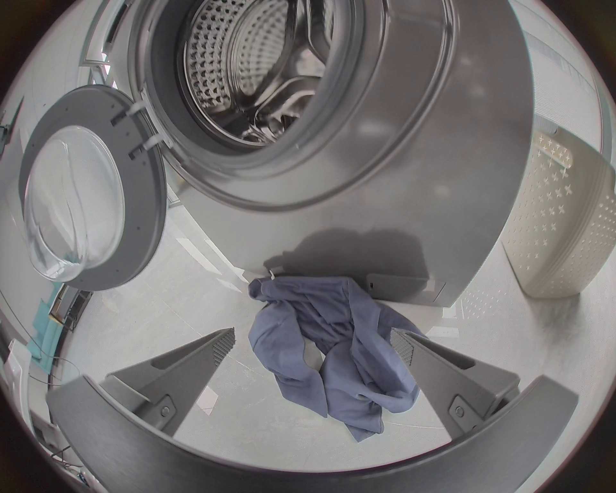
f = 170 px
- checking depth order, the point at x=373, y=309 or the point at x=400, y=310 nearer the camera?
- The point at x=373, y=309
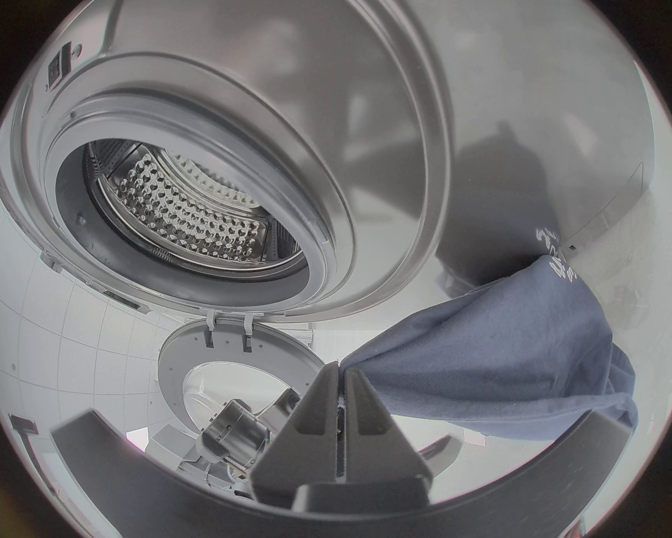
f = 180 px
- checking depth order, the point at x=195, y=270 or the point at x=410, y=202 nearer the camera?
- The point at x=410, y=202
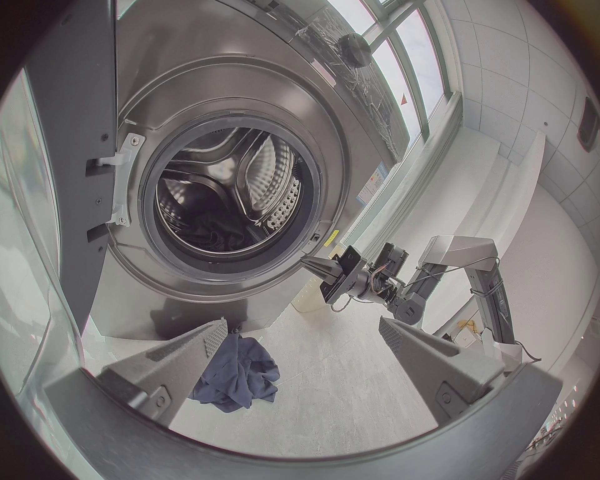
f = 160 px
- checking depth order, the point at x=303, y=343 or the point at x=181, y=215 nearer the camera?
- The point at x=181, y=215
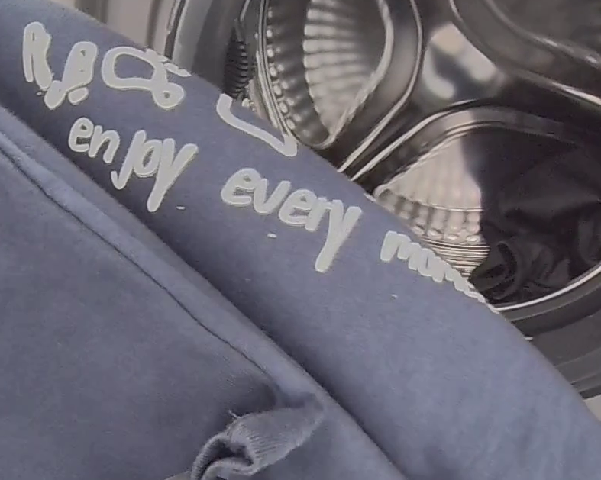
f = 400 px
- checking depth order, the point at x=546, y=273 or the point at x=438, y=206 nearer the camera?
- The point at x=546, y=273
